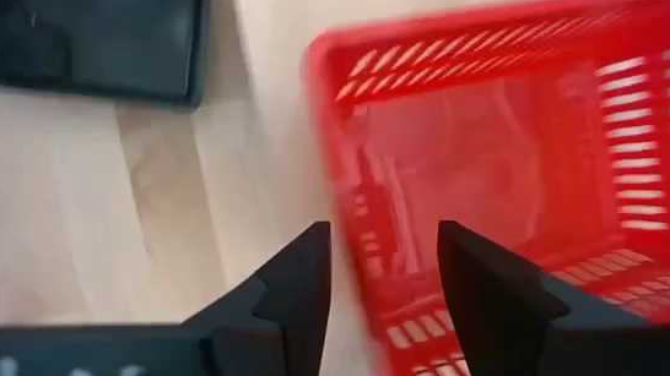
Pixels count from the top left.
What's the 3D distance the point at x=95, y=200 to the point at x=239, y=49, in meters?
0.141 m
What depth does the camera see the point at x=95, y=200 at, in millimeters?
271 mm
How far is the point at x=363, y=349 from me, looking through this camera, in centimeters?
29.6 cm
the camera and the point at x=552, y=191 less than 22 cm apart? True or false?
false
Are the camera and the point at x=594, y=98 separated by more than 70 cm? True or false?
false
